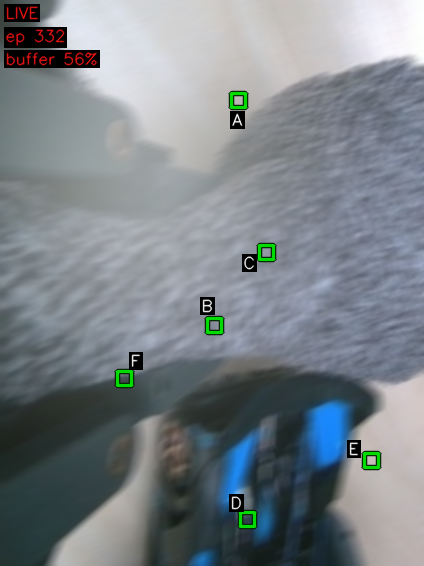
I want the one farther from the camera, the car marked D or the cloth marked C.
the car
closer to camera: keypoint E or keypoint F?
keypoint F
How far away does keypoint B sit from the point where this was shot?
0.077m
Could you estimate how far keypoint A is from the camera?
0.147m
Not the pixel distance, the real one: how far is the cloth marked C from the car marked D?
0.111m
